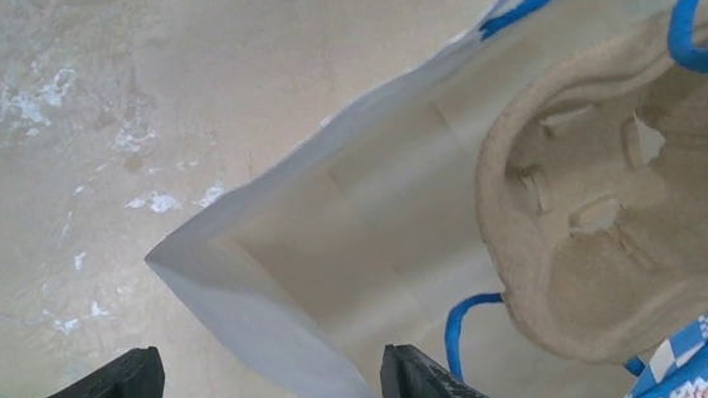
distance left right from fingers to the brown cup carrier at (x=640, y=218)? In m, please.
Compared with the fingertips, the brown cup carrier at (x=640, y=218) sits off to the side by 0.133m to the right.

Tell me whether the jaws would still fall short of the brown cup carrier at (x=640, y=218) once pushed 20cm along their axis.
no

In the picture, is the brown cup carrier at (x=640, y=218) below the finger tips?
No.

